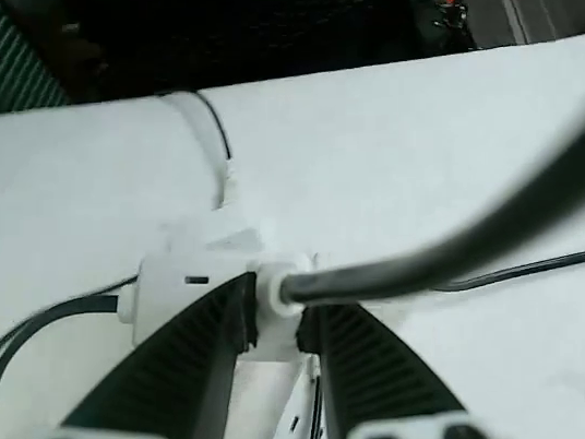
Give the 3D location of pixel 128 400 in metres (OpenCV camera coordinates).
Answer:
(-0.028, 0.031, 0.085)

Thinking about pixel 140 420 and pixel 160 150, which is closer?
pixel 140 420

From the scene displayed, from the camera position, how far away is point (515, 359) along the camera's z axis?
231 mm

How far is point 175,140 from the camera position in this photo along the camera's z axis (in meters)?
0.35

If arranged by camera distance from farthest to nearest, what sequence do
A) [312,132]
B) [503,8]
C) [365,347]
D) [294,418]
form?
[503,8]
[312,132]
[294,418]
[365,347]

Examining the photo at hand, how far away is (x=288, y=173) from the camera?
313 mm

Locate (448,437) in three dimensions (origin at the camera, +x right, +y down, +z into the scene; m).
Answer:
(0.023, 0.032, 0.075)

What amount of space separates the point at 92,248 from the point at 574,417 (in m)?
0.28

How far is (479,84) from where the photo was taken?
0.32 metres

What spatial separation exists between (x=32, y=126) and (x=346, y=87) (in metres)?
0.25

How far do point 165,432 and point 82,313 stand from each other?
0.24 meters

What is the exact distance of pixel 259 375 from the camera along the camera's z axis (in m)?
0.25

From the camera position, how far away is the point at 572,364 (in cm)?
22.5

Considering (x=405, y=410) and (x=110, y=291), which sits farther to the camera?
(x=110, y=291)

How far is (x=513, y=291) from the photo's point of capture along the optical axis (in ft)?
0.81

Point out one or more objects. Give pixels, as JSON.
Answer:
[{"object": "white rectangular outlet socket", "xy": [176, 284]}]

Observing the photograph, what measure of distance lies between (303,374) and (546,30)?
125.5 cm

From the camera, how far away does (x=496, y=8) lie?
4.171ft
